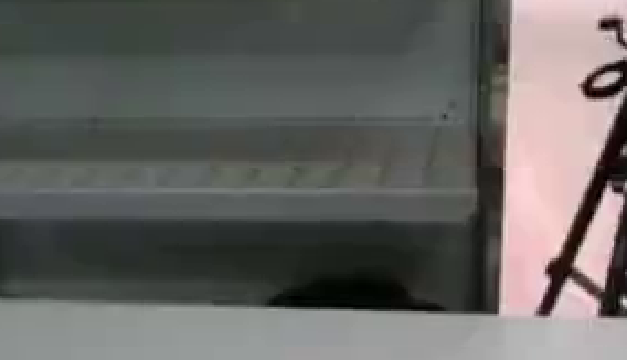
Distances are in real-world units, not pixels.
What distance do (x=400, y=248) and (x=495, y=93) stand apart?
0.569 m

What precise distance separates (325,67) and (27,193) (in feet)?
1.632

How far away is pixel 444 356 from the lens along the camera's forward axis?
1.289 ft

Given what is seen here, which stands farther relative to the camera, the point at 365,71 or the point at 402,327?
the point at 365,71

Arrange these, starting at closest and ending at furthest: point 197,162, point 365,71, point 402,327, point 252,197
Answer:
1. point 402,327
2. point 252,197
3. point 197,162
4. point 365,71

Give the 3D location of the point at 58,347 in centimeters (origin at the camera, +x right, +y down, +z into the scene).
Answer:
(-14.8, 9.9, 43.8)

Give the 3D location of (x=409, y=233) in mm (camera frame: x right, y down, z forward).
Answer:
(168, 92, 1254)

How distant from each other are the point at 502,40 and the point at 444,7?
471mm

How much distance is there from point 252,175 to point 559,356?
2.168 ft

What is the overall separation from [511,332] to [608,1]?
38.14 inches

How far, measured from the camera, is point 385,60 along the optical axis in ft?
3.964

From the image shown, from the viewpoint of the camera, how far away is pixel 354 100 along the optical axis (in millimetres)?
1236

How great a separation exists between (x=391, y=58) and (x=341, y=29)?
0.092 m

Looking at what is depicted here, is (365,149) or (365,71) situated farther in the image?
(365,71)

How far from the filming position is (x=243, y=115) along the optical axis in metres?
1.284

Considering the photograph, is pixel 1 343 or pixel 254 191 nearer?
pixel 1 343

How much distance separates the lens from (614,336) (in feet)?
1.312

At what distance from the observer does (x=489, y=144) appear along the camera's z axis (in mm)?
745

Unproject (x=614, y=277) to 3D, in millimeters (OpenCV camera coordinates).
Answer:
(401, 127, 925)

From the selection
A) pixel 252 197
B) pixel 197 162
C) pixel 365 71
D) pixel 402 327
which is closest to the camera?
pixel 402 327

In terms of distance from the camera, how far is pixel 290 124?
1247mm

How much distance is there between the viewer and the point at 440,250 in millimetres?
1245

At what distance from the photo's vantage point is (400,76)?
1209 millimetres
